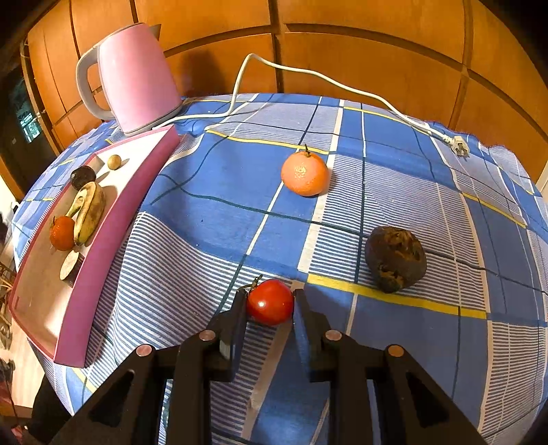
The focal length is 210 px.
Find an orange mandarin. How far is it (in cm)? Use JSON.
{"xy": [304, 173], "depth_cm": 16.1}
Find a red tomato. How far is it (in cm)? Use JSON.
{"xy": [271, 305], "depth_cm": 10.6}
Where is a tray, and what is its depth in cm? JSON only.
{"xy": [103, 250], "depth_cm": 13.1}
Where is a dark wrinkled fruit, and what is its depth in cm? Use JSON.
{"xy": [396, 258], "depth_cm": 11.2}
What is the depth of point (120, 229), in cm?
15.3
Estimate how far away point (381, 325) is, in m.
0.110
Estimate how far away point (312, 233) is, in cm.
15.7
